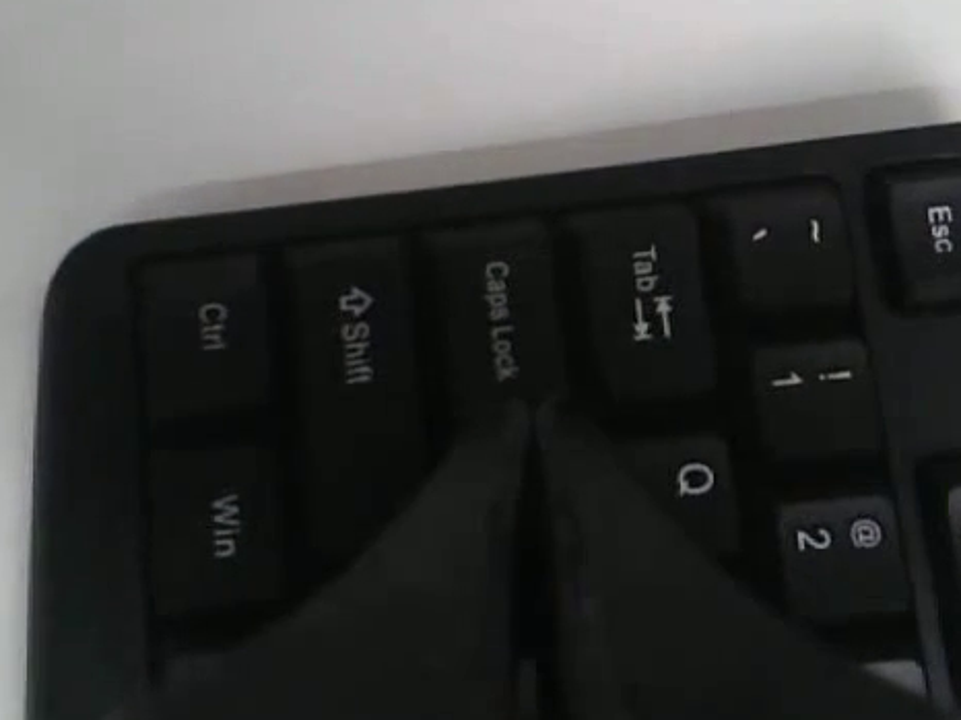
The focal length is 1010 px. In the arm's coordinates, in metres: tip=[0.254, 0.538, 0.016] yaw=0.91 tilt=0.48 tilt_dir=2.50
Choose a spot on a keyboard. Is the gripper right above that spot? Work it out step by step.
Keyboard: at (834, 345)
Where the gripper would land: (527, 502)
Offset right in the image ≈ 0.038 m
Offset up in the image ≈ 0.022 m
Image right, in the arm's axes = (cos(yaw), sin(yaw)) = (cos(0.91), sin(0.91)) = (0.614, 0.790)
Image up, in the arm's axes = (-sin(yaw), cos(yaw)) = (-0.790, 0.614)
Move = offset right * image right + offset up * image up = 0.038 * (0.614, 0.790) + 0.022 * (-0.790, 0.614) = (0.006, 0.044) m
Goal = tip + move = (0.254, 0.538) + (0.006, 0.044) = (0.260, 0.582) m
Length of the move = sqrt(0.006^2 + 0.044^2) = 0.044 m
Lined up (within 0.02 m)? 0.044 >= 0.02, so no
